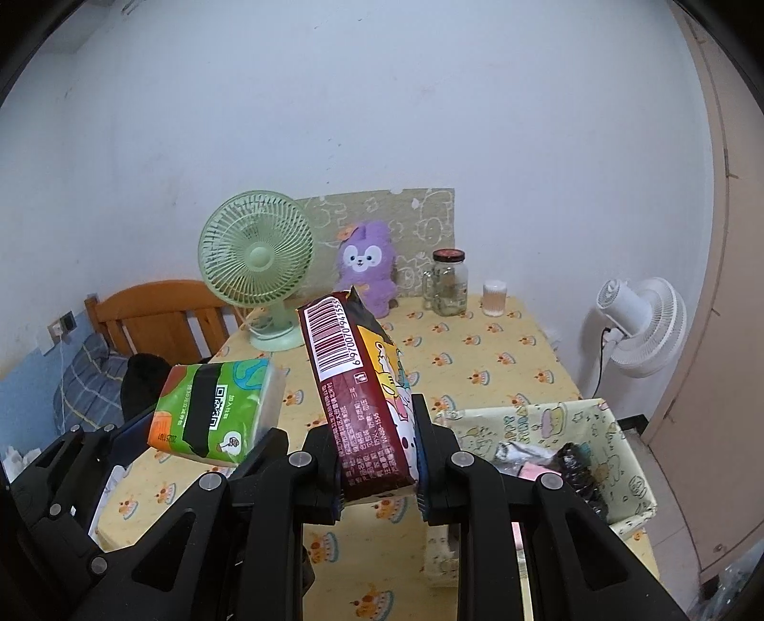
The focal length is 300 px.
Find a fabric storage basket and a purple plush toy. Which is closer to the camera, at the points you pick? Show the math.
Fabric storage basket: at (587, 423), depth ≈ 26.1 cm
Purple plush toy: at (367, 253), depth ≈ 65.3 cm
Depths: 26.1 < 65.3
Closer to the camera: fabric storage basket
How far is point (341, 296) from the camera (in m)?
0.108
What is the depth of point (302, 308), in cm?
10.8
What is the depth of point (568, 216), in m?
0.629
